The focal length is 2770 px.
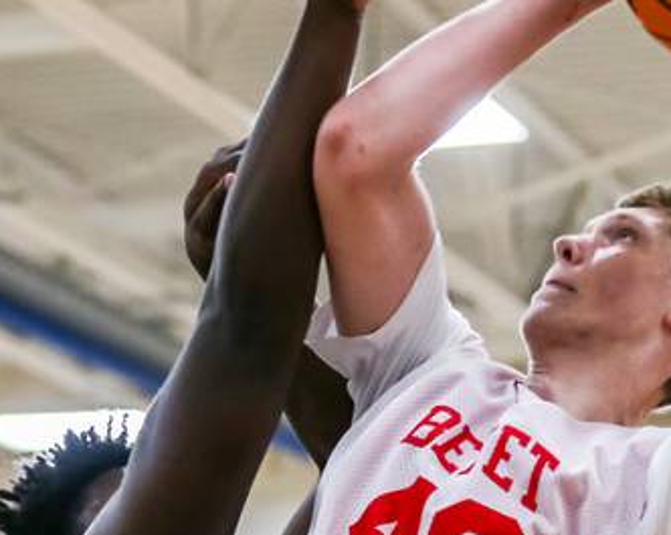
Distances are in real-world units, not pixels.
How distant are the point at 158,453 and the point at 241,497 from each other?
0.12 m

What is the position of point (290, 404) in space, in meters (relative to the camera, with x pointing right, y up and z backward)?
(-0.06, -0.17, -3.47)

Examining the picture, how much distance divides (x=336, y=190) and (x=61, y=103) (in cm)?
1134

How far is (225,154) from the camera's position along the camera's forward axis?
3464 mm

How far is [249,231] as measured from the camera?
3.08 m

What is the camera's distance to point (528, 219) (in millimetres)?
15429

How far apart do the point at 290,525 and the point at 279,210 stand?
55 cm

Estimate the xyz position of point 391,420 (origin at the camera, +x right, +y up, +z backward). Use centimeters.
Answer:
(6, -17, -313)

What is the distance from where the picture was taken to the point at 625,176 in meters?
15.1

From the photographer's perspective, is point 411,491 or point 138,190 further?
point 138,190

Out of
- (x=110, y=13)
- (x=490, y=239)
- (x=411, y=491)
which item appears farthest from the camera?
(x=490, y=239)

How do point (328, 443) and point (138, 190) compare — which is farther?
point (138, 190)

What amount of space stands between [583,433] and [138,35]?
8291 mm

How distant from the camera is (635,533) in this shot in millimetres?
3032

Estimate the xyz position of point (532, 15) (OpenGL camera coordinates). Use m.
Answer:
(0.22, 0.28, -3.12)

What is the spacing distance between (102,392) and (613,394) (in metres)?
13.6

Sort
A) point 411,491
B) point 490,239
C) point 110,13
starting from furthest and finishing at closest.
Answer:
point 490,239
point 110,13
point 411,491

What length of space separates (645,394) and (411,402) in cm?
33

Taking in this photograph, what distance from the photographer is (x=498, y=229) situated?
14.8 meters

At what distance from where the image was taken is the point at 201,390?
3.07m

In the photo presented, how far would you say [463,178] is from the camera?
1461cm

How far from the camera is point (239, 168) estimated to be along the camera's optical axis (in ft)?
10.3
